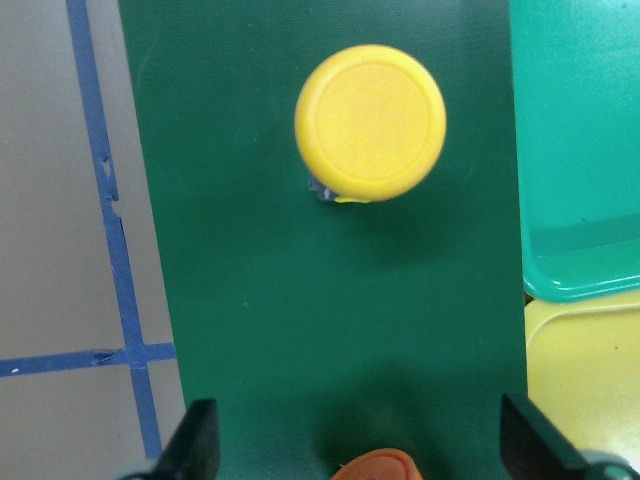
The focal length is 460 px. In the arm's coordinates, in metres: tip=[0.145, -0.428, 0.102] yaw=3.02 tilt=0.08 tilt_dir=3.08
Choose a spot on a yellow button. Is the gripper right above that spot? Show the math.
Yellow button: at (370, 110)
Where the gripper would land: (343, 368)
Gap right in the picture ≈ 0.002 m
Gap up in the picture ≈ 0.096 m
Picture right, in the arm's axes = (cos(yaw), sin(yaw)) = (cos(3.02), sin(3.02)) = (-0.993, 0.121)
Picture up, in the arm's axes = (-sin(yaw), cos(yaw)) = (-0.121, -0.993)
Move = gap right * picture right + gap up * picture up = 0.002 * (-0.993, 0.121) + 0.096 * (-0.121, -0.993) = (-0.014, -0.095) m
Goal = tip + move = (0.145, -0.428) + (-0.014, -0.095) = (0.131, -0.523) m
Distance to move = sqrt((-0.014)^2 + (-0.095)^2) = 0.096 m
Lined up (within 0.02 m)? 0.096 >= 0.02, so no
